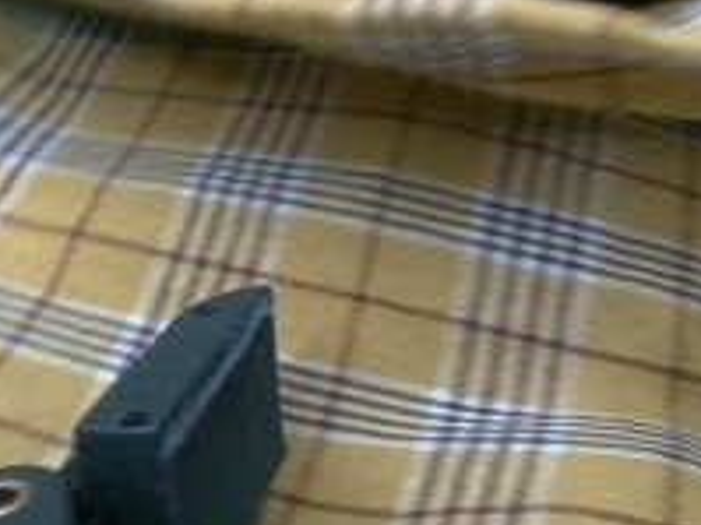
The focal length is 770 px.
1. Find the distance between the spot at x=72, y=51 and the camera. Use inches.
~6.8 inches
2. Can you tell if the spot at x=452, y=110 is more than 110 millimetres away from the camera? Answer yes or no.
yes
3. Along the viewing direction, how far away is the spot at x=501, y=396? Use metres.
~0.124 metres
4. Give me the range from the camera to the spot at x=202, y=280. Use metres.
~0.139 metres
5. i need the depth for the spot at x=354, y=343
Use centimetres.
~13.1 centimetres
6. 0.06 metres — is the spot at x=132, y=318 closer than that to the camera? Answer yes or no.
no
